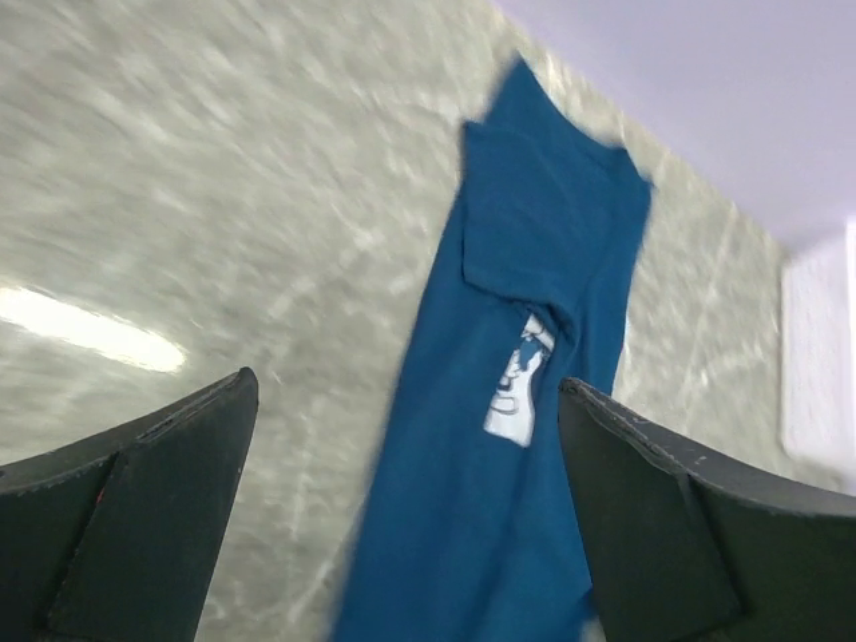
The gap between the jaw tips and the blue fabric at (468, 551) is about 0.317 m.
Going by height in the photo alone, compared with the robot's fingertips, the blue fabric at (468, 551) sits lower.
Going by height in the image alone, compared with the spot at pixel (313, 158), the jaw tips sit lower.
